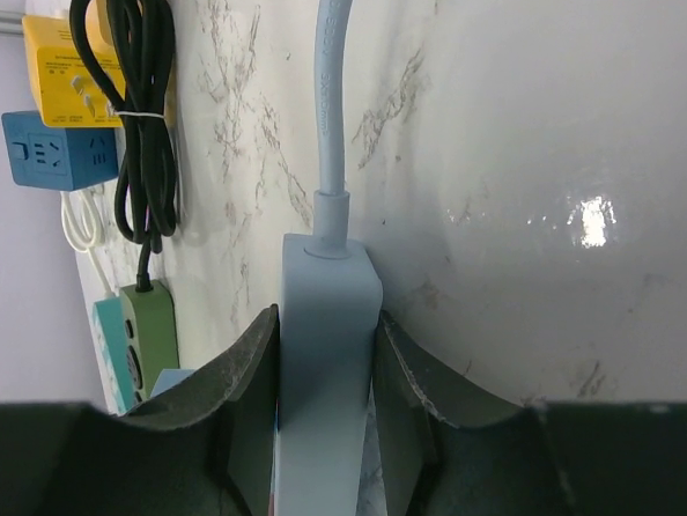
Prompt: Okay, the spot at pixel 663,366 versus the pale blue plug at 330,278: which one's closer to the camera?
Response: The spot at pixel 663,366

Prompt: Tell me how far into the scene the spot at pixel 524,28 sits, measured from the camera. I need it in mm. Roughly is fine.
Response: 100 millimetres

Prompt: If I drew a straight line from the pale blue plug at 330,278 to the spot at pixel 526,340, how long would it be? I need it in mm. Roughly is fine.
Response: 52 millimetres

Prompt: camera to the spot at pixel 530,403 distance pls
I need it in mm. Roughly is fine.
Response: 115 millimetres

